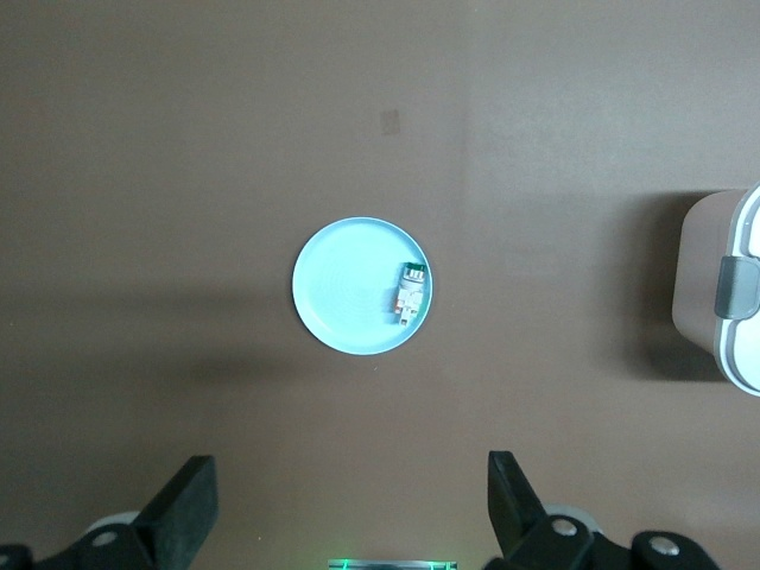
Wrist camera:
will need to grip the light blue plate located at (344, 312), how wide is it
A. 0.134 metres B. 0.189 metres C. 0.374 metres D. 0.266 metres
B. 0.189 metres
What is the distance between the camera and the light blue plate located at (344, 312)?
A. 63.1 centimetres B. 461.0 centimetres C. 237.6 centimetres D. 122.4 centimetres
A. 63.1 centimetres
